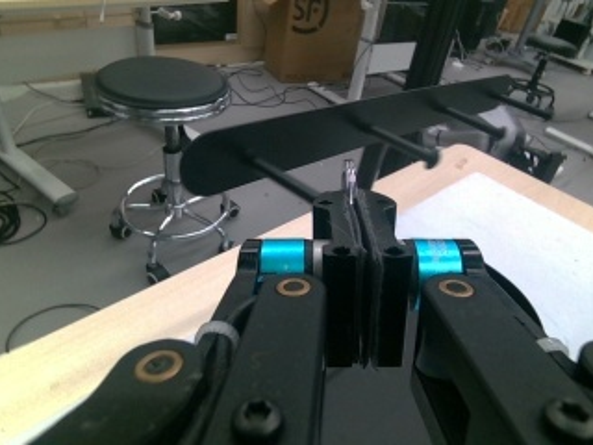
- Would you say the surface at (499, 50) sits under 6 m away from the camera? Reply YES or NO.
- YES.
- Estimate the distance from the camera to the surface at (584, 130). Tell me briefly.
- Approximately 2.51 m.
- What is the distance between the camera and the surface at (356, 65)? Tell me briefly.
- 2.07 m or so.
- Which is at a greater distance from the camera, the surface at (504, 260) or the surface at (243, 110)? Tell me briefly.
- That would be the surface at (243, 110).
- Depth-wise, the surface at (69, 375) or the surface at (540, 245): which comes first? Tell me briefly.
- Going with the surface at (69, 375).
- How far would I have to move to get from the surface at (584, 130) to the surface at (243, 110) in a straight line? Tell me briefly.
- Roughly 2.19 m.
